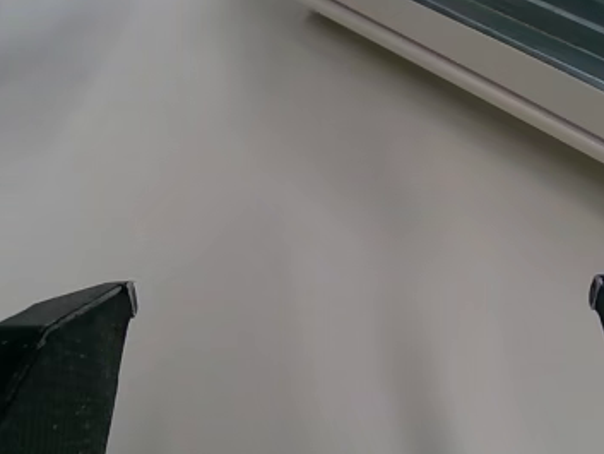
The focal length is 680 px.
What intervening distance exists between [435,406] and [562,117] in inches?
4.43

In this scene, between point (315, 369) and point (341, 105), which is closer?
point (315, 369)

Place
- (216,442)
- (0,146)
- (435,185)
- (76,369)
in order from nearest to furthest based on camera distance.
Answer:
1. (76,369)
2. (216,442)
3. (435,185)
4. (0,146)

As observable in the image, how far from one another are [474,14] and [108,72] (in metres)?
0.199

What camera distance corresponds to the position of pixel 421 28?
0.915 feet

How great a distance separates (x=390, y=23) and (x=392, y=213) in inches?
3.44

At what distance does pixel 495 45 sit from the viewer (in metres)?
0.250

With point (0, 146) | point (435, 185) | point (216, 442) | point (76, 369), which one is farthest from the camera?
point (0, 146)

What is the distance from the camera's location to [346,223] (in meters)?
0.262

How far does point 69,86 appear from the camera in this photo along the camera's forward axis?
369 millimetres

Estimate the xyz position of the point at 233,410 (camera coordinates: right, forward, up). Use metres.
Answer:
(-0.021, 0.212, -0.057)

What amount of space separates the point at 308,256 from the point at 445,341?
0.063m

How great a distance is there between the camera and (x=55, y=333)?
7.7 cm

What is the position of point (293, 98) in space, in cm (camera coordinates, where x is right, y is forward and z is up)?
(-0.4, 33.0, 6.2)

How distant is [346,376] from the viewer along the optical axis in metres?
0.214

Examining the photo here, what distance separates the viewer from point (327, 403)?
0.208m

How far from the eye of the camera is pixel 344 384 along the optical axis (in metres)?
0.212

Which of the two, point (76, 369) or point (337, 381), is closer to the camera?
point (76, 369)

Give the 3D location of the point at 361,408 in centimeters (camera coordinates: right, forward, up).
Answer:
(1.8, 20.5, -5.5)

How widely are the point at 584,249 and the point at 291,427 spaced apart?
0.118 m

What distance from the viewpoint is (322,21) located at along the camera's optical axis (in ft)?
1.233

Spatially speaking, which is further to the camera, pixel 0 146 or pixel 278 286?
pixel 0 146

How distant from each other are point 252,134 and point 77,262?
96 millimetres
